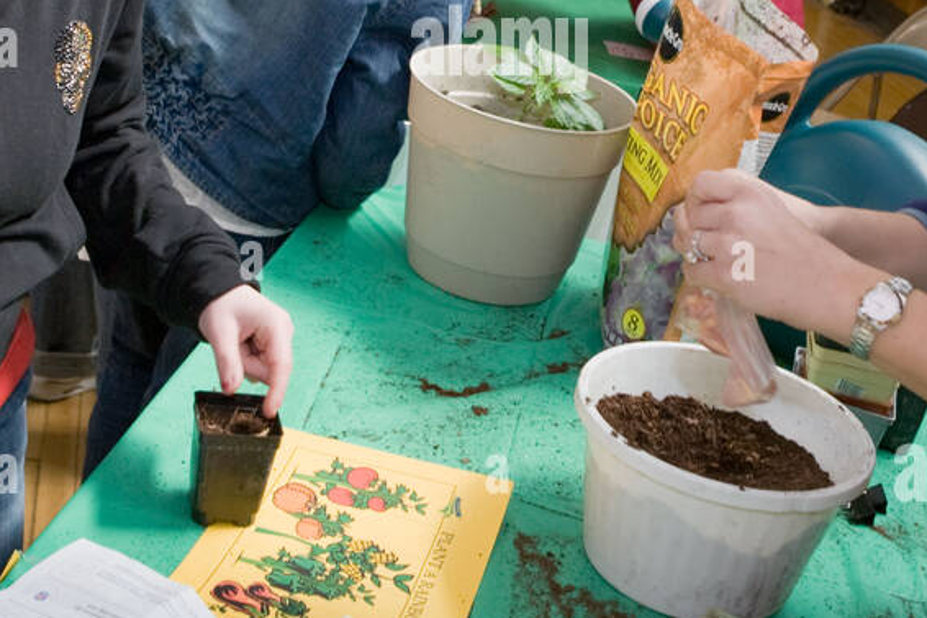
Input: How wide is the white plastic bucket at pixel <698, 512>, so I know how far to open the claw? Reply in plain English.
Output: Maybe 0.21 m.
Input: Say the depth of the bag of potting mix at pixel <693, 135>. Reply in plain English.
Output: About 1.64 m.
